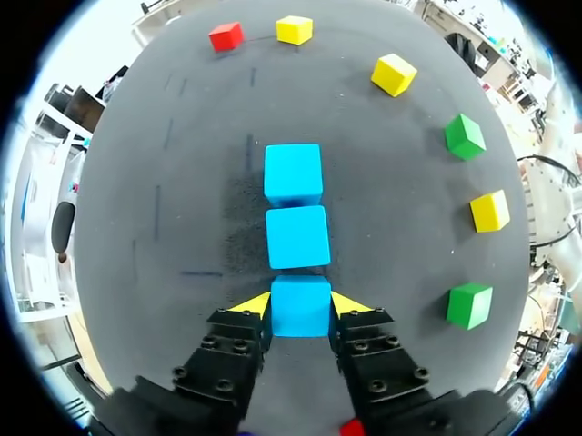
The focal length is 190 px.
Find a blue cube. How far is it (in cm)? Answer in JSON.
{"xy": [294, 179], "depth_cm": 9.6}
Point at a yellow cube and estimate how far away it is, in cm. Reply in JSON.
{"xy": [393, 74], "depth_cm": 11.5}
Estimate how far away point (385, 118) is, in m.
0.134
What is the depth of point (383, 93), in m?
0.138
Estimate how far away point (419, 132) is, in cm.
13.3
